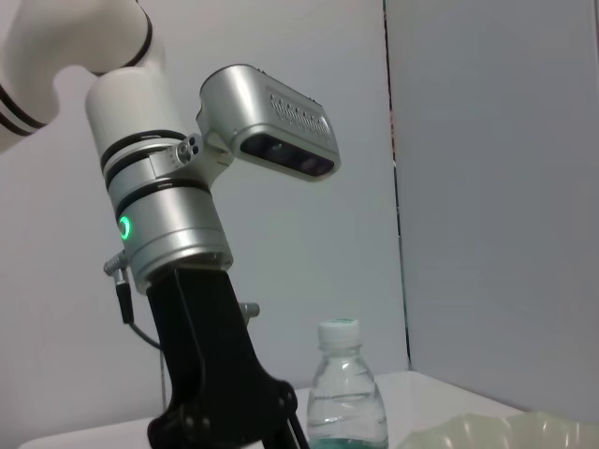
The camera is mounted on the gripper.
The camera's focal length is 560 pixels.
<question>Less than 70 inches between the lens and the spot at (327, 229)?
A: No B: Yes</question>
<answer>B</answer>
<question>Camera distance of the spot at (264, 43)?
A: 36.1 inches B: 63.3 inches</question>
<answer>A</answer>
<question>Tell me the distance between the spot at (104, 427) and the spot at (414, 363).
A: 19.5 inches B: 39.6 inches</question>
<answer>A</answer>
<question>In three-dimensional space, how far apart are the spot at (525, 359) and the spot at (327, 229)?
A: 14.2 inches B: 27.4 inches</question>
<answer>A</answer>
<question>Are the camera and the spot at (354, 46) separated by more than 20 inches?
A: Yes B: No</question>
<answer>A</answer>
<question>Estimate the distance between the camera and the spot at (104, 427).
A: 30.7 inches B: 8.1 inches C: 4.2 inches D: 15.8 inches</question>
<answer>A</answer>
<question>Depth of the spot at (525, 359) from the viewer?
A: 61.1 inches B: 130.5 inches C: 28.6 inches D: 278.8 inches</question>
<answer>C</answer>
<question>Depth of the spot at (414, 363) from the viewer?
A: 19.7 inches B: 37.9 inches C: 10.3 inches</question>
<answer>B</answer>
